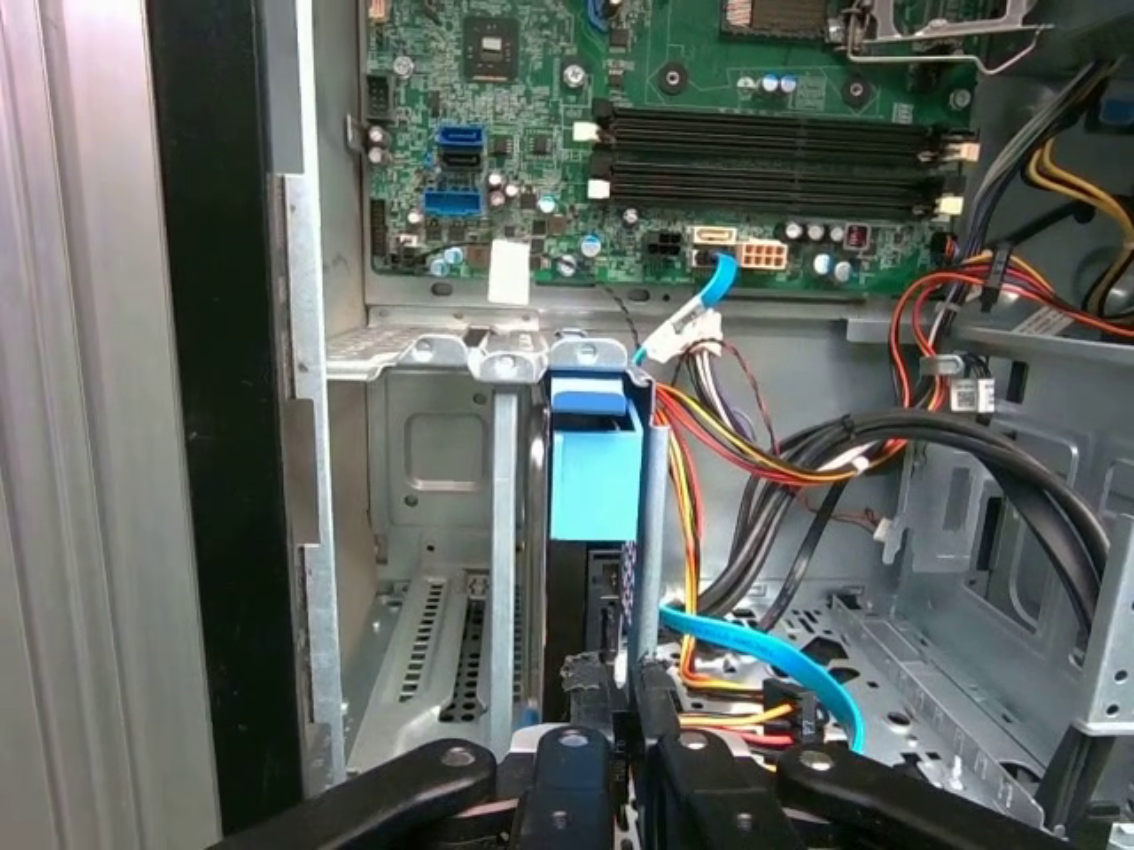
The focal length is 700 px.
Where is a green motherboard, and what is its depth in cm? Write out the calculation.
Position in the image: (589, 131)
Endpoints: (368, 131), (944, 151)
Size in pixels = sqrt((944 - 368)^2 + (151 - 131)^2) = 576 px
True size ≈ 23.1 cm
Depth = focal length * true size / size in pixels = 700 * 23.1 / 576 = 28.1 cm
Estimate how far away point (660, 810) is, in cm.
11.0
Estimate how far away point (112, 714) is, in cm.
34.6
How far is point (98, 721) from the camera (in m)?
0.35
